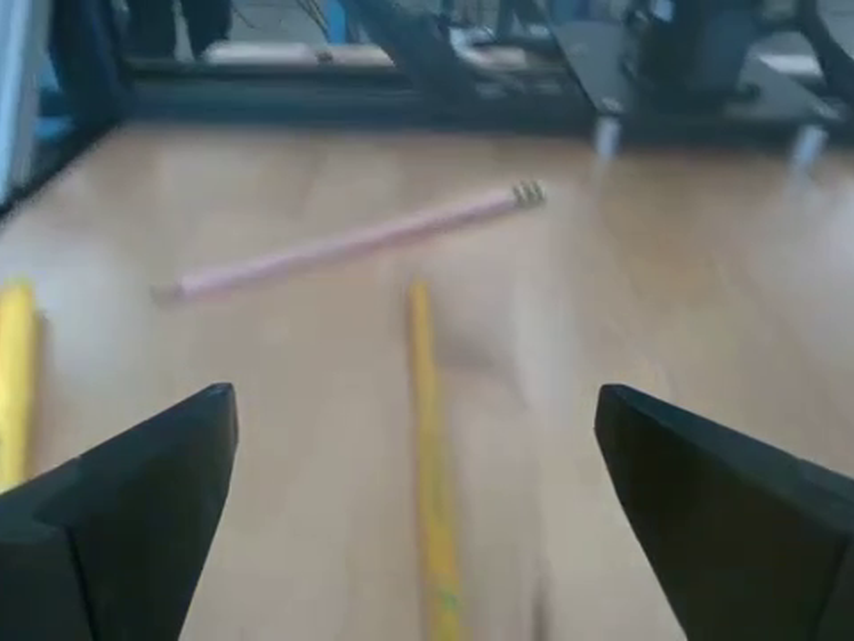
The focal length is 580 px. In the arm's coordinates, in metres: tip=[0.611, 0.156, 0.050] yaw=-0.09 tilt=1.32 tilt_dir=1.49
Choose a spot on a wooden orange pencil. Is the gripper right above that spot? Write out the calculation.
Wooden orange pencil: pixel (424, 444)
Spot straight below the gripper: (422, 567)
Gap right in the picture ≈ 0.003 m
Gap up in the picture ≈ 0.037 m
Picture right, in the arm's axes = (cos(yaw), sin(yaw)) = (cos(-0.09), sin(-0.09)) = (0.996, -0.090)
Picture up, in the arm's axes = (-sin(yaw), cos(yaw)) = (0.090, 0.996)
Move = gap right · picture right + gap up · picture up = 0.003 · (0.996, -0.090) + 0.037 · (0.090, 0.996) = (0.006, 0.037) m
Target = tip + move = (0.611, 0.156) + (0.006, 0.037) = (0.617, 0.193) m
Length of the move = √(0.006² + 0.037²) = 0.037 m
Lined up (within 0.02 m)? 0.037 ≥ 0.02, so no
